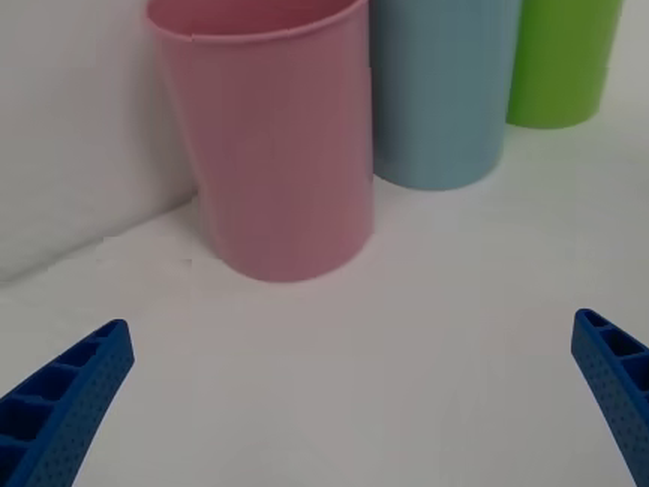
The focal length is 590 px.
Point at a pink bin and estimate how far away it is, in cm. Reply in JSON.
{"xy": [276, 111], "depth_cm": 39.4}
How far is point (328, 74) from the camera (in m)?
0.395
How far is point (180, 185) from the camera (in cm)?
57.5
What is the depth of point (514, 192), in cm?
56.9
